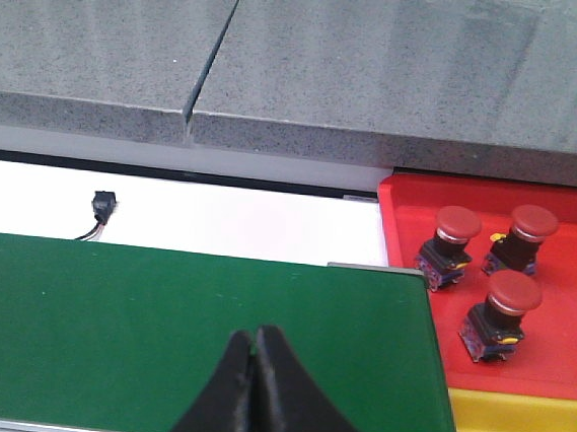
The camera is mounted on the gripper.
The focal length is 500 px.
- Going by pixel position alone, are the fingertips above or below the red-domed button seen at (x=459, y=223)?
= below
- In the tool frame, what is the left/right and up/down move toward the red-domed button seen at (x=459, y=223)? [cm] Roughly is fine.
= 17 to the right; 7 down
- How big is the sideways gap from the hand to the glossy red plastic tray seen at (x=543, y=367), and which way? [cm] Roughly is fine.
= 23 to the right
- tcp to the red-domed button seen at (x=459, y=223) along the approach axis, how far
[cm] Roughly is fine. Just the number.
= 30
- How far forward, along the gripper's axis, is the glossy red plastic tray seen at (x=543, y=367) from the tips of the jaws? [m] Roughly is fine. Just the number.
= 0.25
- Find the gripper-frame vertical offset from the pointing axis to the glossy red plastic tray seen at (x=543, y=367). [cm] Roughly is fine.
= 18 down
